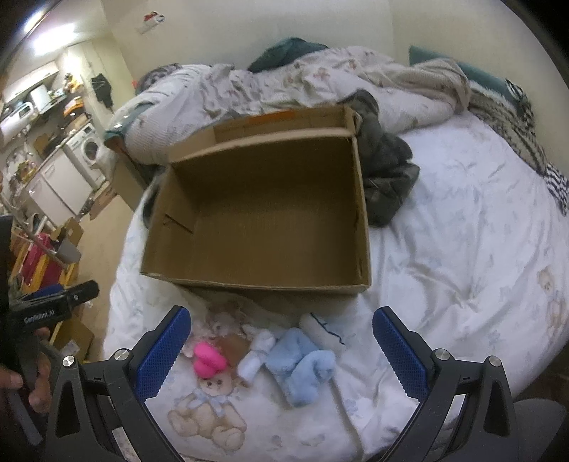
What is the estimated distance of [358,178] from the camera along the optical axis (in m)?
0.227

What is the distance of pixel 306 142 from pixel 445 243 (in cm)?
25.6

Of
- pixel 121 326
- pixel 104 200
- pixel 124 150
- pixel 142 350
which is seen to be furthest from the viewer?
pixel 104 200

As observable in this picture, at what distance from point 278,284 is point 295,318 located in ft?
0.179

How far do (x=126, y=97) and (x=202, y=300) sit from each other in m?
3.734

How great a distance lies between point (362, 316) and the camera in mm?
253

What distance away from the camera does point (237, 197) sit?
1.227ft

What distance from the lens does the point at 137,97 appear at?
1.908ft

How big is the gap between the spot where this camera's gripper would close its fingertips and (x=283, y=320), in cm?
15.3

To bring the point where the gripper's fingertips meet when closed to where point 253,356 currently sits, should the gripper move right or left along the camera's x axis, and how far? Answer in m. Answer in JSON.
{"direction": "left", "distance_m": 0.034}

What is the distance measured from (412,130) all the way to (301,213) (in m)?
0.452

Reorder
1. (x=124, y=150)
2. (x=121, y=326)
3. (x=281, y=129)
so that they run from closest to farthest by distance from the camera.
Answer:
(x=121, y=326) → (x=281, y=129) → (x=124, y=150)

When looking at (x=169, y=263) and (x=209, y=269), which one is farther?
(x=209, y=269)

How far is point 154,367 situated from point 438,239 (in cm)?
36.7

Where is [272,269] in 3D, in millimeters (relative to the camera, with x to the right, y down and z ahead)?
(-15, 33, 312)

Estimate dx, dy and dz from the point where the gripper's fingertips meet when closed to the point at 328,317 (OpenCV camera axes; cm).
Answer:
(5.7, 5.4, 13.4)

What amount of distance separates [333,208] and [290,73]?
0.711m

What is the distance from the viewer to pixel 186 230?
0.353 meters

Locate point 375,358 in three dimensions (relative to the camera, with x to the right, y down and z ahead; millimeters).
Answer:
(109, 133, 218)

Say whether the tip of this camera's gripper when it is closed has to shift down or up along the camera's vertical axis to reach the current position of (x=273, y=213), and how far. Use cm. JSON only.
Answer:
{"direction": "up", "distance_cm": 8.9}

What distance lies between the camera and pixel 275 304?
0.936ft

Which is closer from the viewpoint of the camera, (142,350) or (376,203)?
(142,350)

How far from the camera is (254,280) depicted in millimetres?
311

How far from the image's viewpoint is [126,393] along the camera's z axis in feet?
0.142

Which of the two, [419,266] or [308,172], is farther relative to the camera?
[308,172]

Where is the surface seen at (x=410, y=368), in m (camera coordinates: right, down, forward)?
(0.049, 0.046, 0.063)

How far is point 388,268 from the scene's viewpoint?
0.284m
